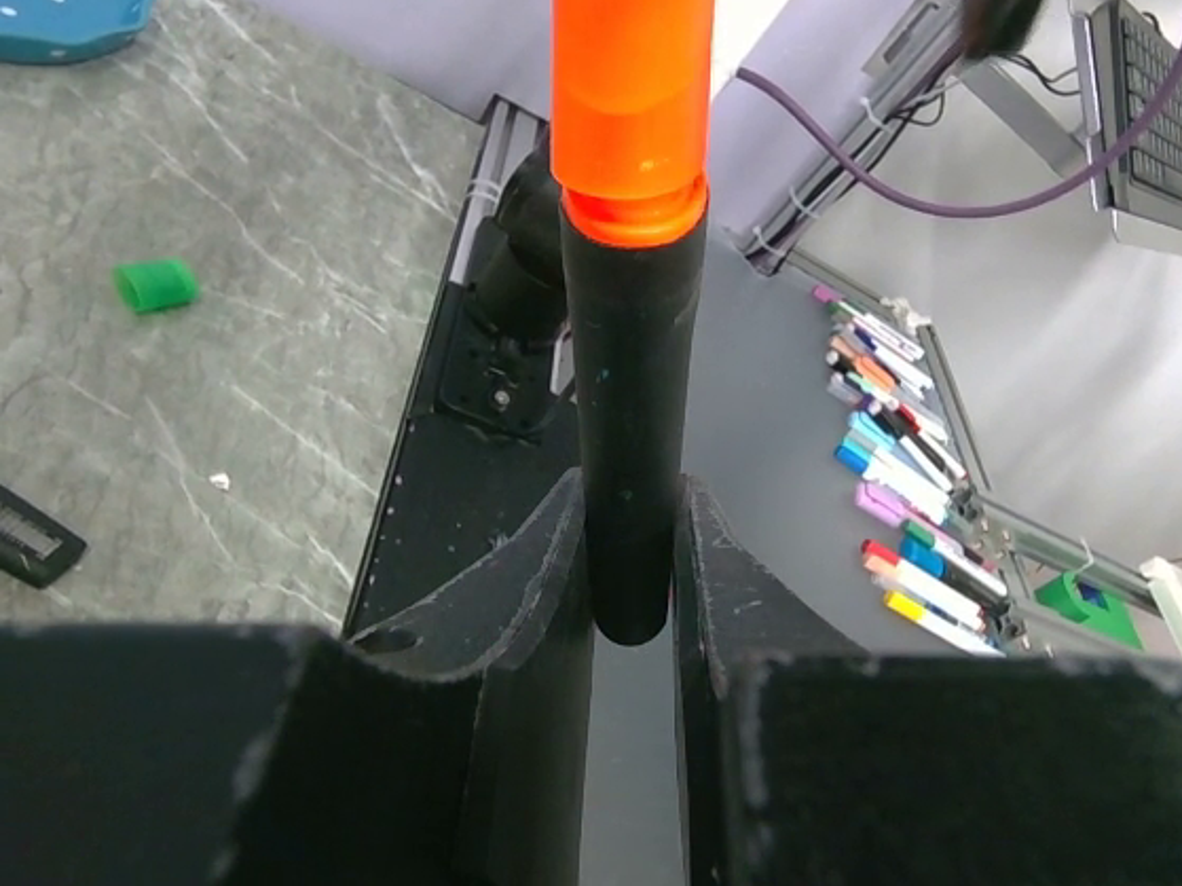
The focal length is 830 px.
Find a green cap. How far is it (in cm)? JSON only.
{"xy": [153, 286], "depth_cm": 41.8}
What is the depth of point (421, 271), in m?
0.560
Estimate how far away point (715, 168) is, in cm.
81.9
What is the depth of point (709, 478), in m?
0.592
